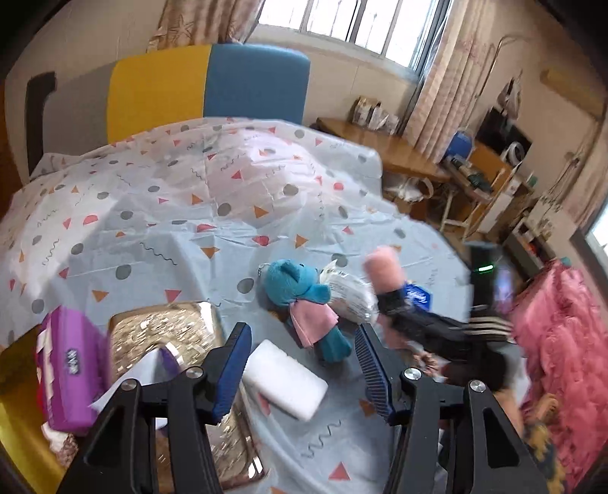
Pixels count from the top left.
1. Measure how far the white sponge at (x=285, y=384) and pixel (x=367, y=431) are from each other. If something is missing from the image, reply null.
127 mm
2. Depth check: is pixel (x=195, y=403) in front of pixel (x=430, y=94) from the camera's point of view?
Yes
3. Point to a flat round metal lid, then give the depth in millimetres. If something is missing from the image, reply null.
null
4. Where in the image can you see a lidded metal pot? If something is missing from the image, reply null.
null
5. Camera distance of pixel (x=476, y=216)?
1531 mm
